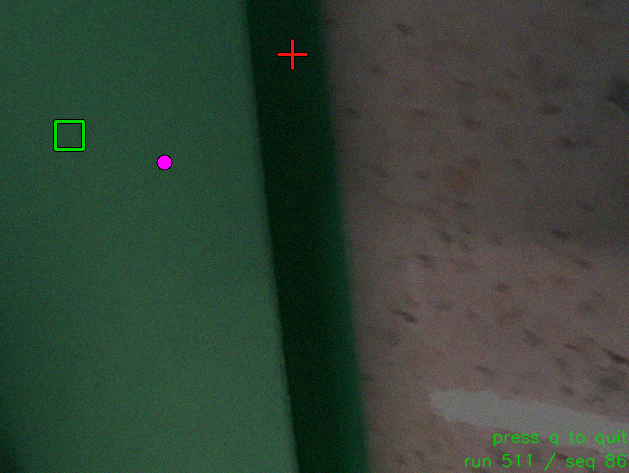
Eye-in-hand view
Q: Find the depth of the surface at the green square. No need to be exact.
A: Approximately 134 millimetres
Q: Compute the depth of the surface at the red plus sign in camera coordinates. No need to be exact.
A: Approximately 125 millimetres
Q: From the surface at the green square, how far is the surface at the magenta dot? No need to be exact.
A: Approximately 17 millimetres
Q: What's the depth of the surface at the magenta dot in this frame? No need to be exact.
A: Approximately 127 millimetres
